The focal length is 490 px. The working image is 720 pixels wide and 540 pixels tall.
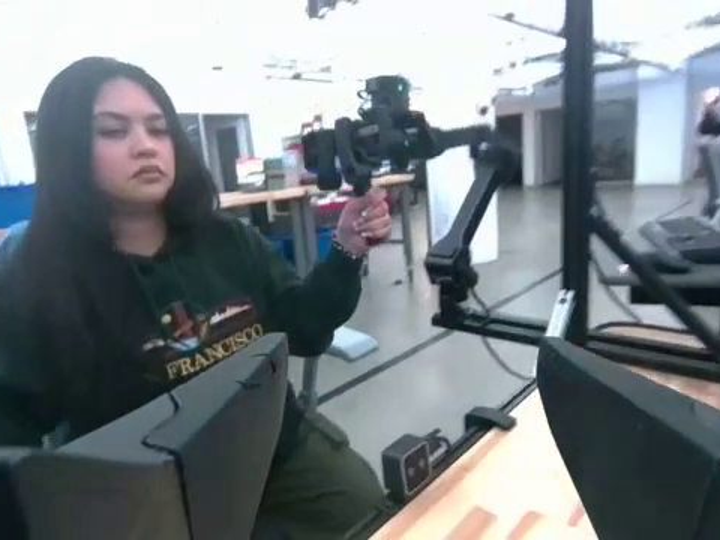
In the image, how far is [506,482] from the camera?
1.641 feet

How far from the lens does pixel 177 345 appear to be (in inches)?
26.40

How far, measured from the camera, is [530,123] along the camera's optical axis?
4.808 metres

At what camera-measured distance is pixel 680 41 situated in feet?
13.970

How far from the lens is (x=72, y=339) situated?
59.6 centimetres

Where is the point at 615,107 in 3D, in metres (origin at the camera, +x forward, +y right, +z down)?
(4.478, 2.371, -1.509)

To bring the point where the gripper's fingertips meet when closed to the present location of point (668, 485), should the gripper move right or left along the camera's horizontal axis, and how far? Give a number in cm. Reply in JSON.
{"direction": "right", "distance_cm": 3.0}

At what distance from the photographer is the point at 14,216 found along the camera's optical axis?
221.3 centimetres

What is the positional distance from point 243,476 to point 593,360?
64mm

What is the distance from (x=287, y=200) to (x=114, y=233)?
9.530ft

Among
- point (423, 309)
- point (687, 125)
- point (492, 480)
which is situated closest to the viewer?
point (492, 480)

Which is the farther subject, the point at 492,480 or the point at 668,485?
the point at 492,480

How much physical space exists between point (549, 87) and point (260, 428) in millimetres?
5260

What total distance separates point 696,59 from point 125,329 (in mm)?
5297

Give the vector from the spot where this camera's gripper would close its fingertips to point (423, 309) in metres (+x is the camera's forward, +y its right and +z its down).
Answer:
(3.510, 0.460, 0.275)

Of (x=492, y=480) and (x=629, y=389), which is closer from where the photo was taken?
(x=629, y=389)

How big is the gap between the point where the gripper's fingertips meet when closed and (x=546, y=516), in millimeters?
432

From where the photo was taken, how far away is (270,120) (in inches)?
196.69

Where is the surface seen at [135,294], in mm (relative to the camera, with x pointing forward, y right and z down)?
(650, -297, 33)

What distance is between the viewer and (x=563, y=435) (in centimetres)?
9.2

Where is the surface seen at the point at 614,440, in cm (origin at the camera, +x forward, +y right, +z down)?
(7.6, 4.0, 2.7)

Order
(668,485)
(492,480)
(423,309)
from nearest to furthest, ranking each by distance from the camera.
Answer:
(668,485), (492,480), (423,309)

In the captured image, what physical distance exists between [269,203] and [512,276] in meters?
1.985

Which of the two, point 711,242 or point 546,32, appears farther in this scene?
point 546,32

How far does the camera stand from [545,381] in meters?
0.100

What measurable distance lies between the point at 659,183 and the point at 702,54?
1.151m

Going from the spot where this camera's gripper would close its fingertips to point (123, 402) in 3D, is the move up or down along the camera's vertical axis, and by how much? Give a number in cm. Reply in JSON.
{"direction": "down", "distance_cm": 15.2}
